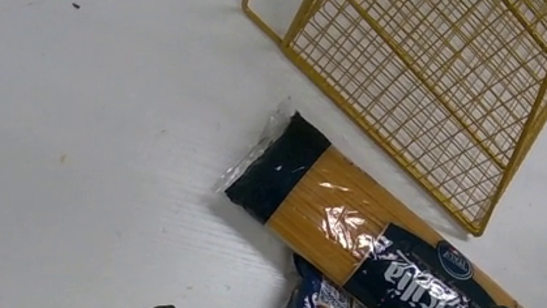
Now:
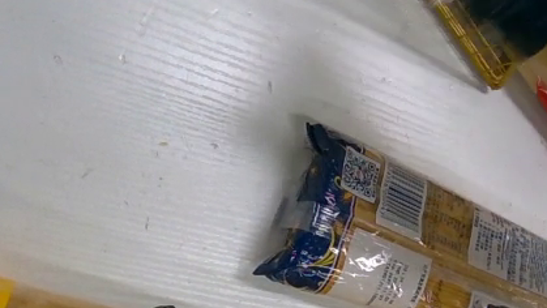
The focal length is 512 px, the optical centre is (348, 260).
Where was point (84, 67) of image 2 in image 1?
[135, 237]
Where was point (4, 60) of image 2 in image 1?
[83, 237]
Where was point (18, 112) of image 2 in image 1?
[89, 271]
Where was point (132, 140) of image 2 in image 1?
[166, 286]
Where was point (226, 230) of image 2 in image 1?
out of view
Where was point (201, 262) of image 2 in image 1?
out of view
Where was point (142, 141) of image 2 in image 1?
[174, 287]
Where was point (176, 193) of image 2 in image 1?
out of view
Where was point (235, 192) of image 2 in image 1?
out of view
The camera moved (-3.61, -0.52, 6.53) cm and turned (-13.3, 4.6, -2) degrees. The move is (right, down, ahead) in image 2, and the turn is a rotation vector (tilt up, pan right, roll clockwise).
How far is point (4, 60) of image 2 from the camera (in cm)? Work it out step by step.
In image 1: (83, 237)
Lens distortion: small
Corrected for the turn = (83, 237) rotated by (13.3, -4.6, 2) degrees = (19, 99)
Shift in y = 99 − 60 = 39 px
Pixels from centre = 99 − 260 = -161 px
Depth = (focal length × move down − pixels from centre × move ahead) / shift = (512 × (-0.52) − (-161) × 6.53) / 39 = (-266.24 − (-1051.33)) / 39 = 785.09 / 39 = 20.1 cm
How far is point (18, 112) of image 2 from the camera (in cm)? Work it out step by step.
In image 1: (89, 271)
Lens distortion: small
Corrected for the turn = (89, 271) rotated by (13.3, -4.6, 2) degrees = (29, 138)
Shift in y = 138 − 112 = 26 px
Pixels from centre = 138 − 260 = -122 px
Depth = (focal length × move down − pixels from centre × move ahead) / shift = (512 × (-0.52) − (-122) × 6.53) / 26 = (-266.24 − (-796.66)) / 26 = 530.42 / 26 = 20.4 cm
